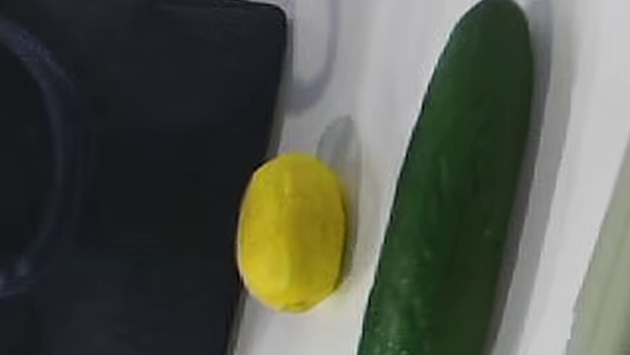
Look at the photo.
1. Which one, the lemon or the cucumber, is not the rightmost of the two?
The lemon
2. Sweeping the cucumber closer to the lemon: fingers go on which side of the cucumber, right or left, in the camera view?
Right
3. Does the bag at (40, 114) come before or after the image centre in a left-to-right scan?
Before
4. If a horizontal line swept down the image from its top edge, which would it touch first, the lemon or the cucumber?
The lemon
